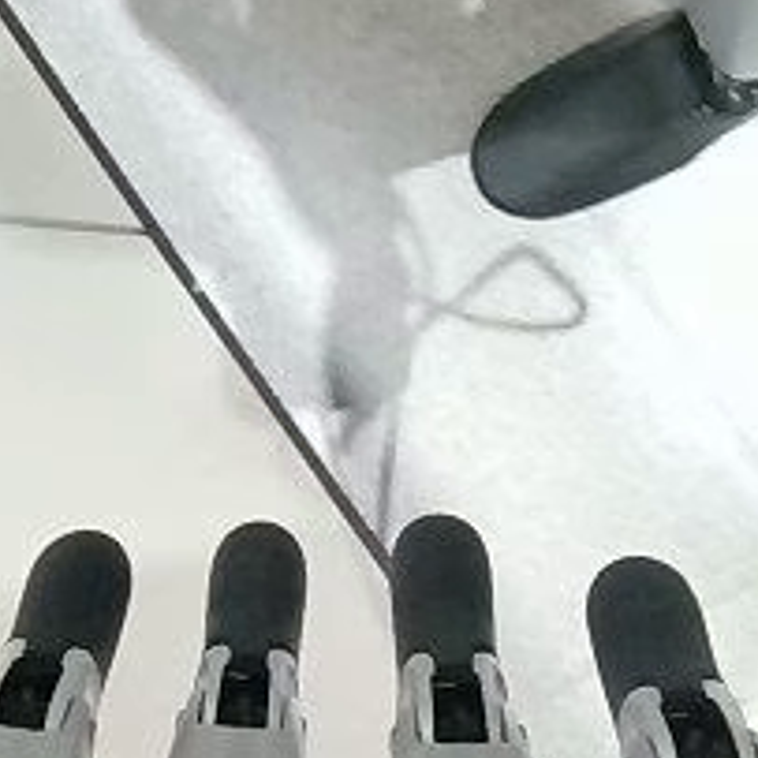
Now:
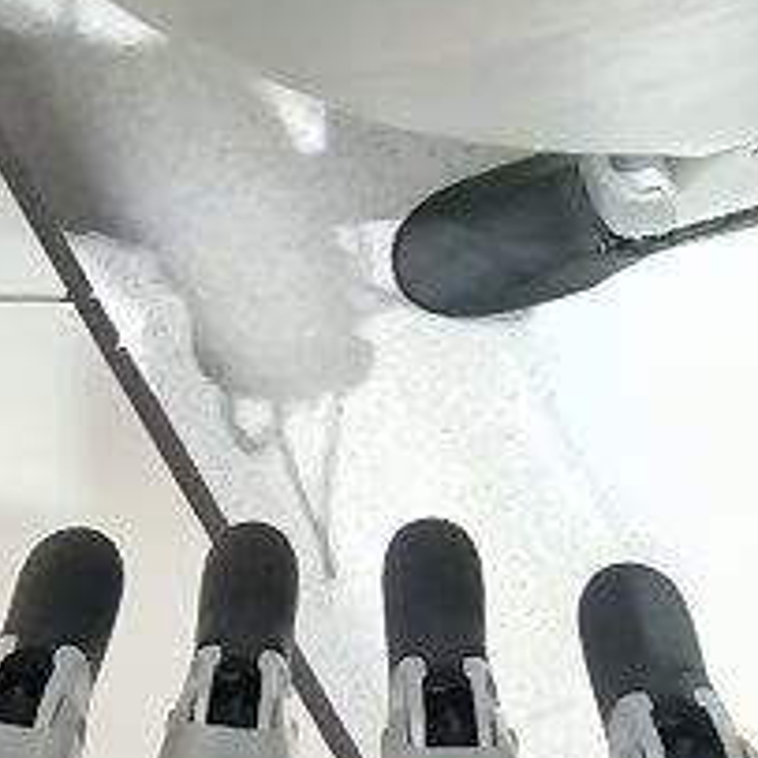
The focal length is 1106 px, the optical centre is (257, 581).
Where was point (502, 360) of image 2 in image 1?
[592, 258]
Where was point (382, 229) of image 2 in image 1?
[457, 131]
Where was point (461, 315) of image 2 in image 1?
[544, 214]
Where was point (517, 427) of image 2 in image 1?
[614, 325]
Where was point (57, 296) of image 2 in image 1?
[125, 232]
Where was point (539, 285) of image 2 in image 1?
[628, 169]
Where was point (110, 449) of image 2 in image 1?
[193, 378]
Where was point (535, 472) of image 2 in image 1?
[638, 371]
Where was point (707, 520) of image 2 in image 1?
out of view
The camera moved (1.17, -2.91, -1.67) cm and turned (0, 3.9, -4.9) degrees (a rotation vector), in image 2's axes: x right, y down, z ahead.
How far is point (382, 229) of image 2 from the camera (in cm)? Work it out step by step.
Same point in image 1: (457, 131)
Lens distortion: small
Corrected for the turn = (457, 131) rotated by (0, -3.9, 4.9) degrees = (417, 151)
Parallax in y = 151 - 229 = -78 px
Pixels from centre = 151 - 581 = -430 px
Depth = (focal length * move down - pixels from centre * move ahead) / parallax = (1106 * (-2.91) - (-430) * (-1.67)) / (-78) = (-3218.46 - 718.1) / (-78) = -3936.56 / (-78) = 50.5 cm
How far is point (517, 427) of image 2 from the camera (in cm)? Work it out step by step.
Same point in image 1: (614, 325)
Lens distortion: small
Corrected for the turn = (614, 325) rotated by (0, -3.9, 4.9) degrees = (553, 358)
Parallax in y = 358 - 427 = -69 px
Pixels from centre = 358 - 581 = -223 px
Depth = (focal length * move down - pixels from centre * move ahead) / parallax = (1106 * (-2.91) - (-223) * (-1.67)) / (-69) = (-3218.46 - 372.41) / (-69) = -3590.87 / (-69) = 52.0 cm
